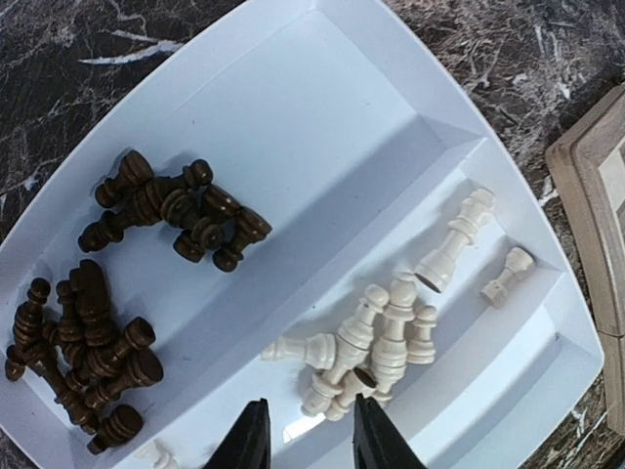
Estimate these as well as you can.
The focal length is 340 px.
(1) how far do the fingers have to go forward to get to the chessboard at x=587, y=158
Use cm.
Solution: 8.7 centimeters ahead.
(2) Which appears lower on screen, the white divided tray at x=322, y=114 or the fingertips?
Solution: In the frame, the fingertips appear lower than the white divided tray at x=322, y=114.
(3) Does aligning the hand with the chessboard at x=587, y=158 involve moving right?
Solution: Yes
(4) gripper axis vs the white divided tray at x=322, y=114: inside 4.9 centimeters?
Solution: No
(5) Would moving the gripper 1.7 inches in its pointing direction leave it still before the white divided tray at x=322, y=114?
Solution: Yes
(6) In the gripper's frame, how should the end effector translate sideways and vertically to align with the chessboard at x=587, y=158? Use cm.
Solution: Move the gripper 16.1 centimeters right and 7.0 centimeters up.
